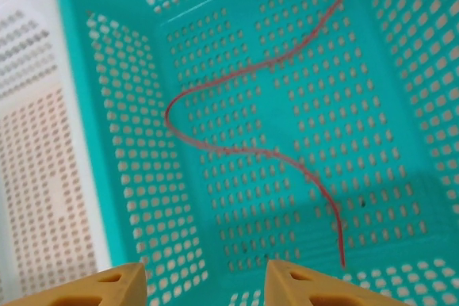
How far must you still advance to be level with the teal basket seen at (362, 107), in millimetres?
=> The teal basket seen at (362, 107) is 186 millimetres ahead.
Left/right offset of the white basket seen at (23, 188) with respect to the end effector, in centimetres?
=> Probably 23.0 centimetres to the left.
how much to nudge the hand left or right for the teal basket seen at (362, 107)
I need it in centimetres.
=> My estimate is 13.0 centimetres to the right.
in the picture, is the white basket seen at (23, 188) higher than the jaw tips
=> Yes.
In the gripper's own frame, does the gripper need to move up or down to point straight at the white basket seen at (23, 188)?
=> In the gripper frame, the vertical direction toward the white basket seen at (23, 188) is down.
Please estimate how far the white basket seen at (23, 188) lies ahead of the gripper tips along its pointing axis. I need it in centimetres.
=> Estimated 26.2 centimetres.
